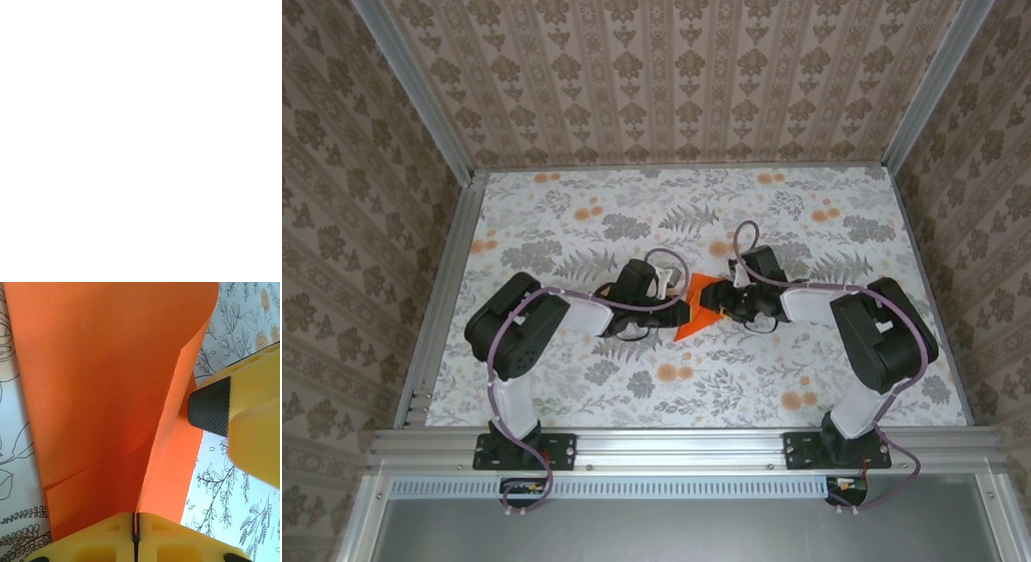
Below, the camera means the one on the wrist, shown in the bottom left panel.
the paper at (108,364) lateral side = left
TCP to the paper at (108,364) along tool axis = 1.2 inches
